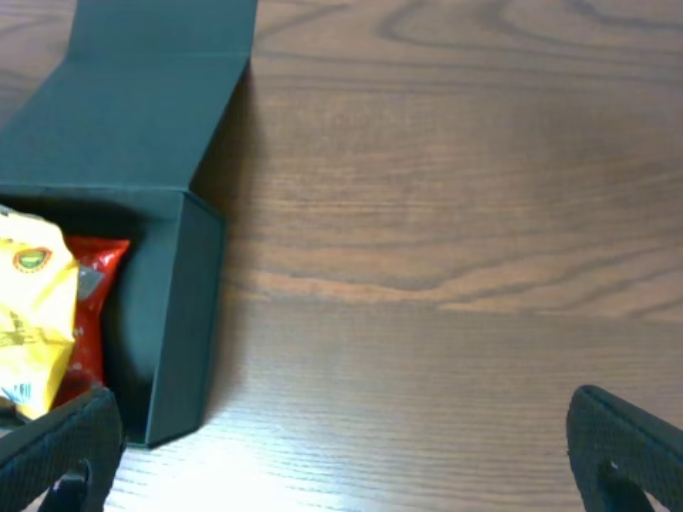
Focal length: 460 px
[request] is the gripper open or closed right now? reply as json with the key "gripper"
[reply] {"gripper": "open"}
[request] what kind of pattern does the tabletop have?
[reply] it has a brown wood grain pattern with darker wavy lines running across it.
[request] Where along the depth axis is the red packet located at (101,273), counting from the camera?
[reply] Roughly 0.385 metres.
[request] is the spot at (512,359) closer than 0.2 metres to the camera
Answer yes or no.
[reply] no
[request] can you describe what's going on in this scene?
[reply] a dark green box sits on the left of a wooden surface with its lid flipped back, and there's a yellow packet and a red packet inside. two dark gripper fingers show at the bottom corners, and the rest of the surface is empty.
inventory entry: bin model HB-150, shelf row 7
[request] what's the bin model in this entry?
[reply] it's HB-150
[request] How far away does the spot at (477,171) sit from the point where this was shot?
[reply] The spot at (477,171) sits about 0.390 metres away.
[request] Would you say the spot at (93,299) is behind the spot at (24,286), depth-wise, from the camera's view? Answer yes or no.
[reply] yes
